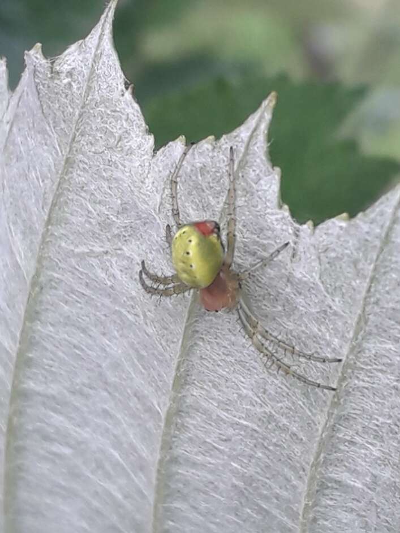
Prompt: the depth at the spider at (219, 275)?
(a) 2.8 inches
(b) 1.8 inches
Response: (a) 2.8 inches

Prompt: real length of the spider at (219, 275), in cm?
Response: 1.7 centimetres

